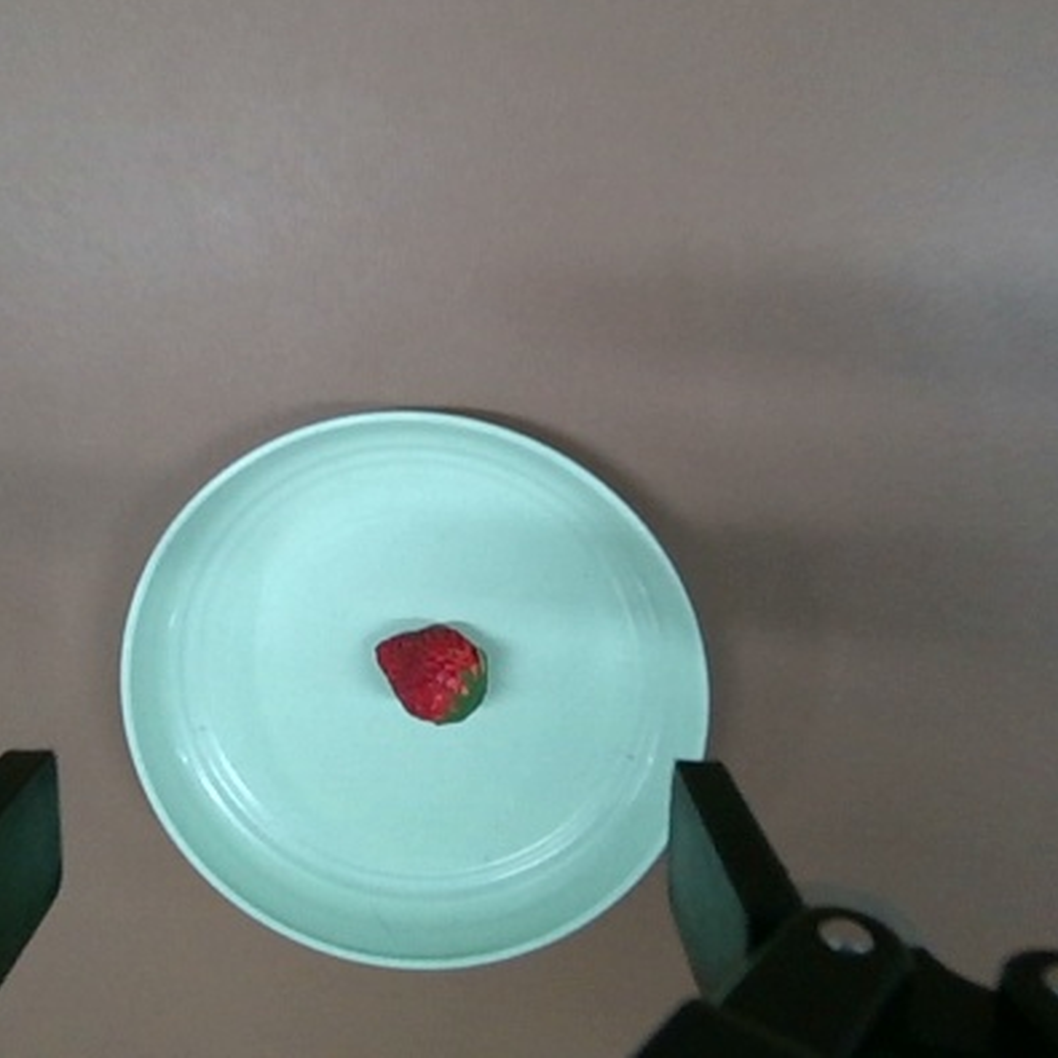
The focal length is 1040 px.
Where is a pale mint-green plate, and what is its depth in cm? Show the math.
Location: (384, 837)
Endpoints: (124, 689), (705, 689)
Apparent span = 705 − 124 = 581 px
Real span ≈ 19.8 cm
Depth = focal length × real span / apparent span = 1040 × 19.8 / 581 = 35.4 cm
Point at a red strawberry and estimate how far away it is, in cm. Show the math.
Location: (437, 670)
Endpoints: (415, 632), (463, 716)
Apparent span = √((463 − 415)² + (716 − 632)²) = 97 px
Real span ≈ 3.1 cm
Depth = focal length × real span / apparent span = 1040 × 3.1 / 97 = 33.2 cm
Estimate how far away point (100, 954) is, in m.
0.404
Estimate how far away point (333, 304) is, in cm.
35.5
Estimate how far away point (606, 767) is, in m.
0.363
